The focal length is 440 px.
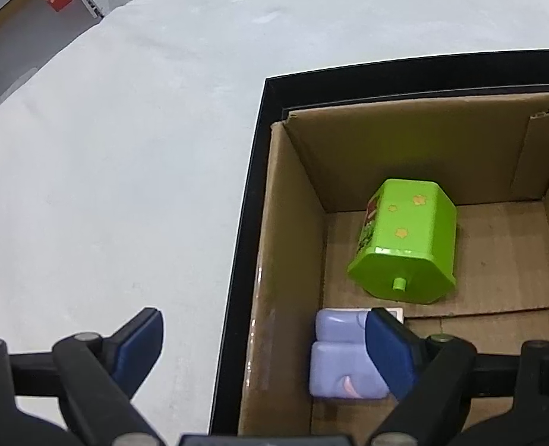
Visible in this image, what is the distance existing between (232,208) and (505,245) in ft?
0.634

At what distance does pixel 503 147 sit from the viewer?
20.2cm

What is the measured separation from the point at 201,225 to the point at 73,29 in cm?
170.4

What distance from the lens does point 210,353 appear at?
27.9 cm

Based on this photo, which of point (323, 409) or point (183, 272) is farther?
point (183, 272)

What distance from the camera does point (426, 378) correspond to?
81mm

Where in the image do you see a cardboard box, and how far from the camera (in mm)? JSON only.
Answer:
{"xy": [287, 195], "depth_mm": 210}

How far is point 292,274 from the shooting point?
0.209 m

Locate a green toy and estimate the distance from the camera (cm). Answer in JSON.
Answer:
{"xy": [407, 251], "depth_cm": 20.1}

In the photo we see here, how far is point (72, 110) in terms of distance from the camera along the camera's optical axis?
0.472 meters

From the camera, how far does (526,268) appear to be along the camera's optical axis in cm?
22.3

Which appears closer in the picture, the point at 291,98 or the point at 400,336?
the point at 400,336

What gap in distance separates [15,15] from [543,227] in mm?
2673

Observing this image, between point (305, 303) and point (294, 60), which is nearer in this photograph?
point (305, 303)

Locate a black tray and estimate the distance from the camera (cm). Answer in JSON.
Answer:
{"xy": [389, 69], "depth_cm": 29.7}

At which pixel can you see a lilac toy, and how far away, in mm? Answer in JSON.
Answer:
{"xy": [339, 356], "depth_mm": 199}

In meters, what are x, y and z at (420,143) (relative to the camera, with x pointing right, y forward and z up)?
(0.073, 0.211, 0.039)

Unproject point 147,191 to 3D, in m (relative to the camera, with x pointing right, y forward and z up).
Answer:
(-0.108, 0.367, 0.027)

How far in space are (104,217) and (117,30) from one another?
301 mm

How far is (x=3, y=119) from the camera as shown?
1.752ft

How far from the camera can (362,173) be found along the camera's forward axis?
0.789 ft
